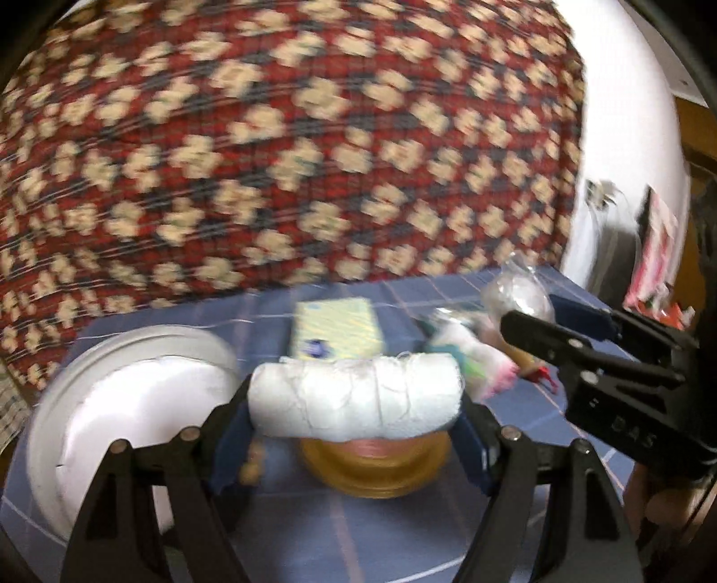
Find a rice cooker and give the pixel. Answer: I can't see the rice cooker here.
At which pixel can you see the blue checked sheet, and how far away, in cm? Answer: column 403, row 538, 15cm
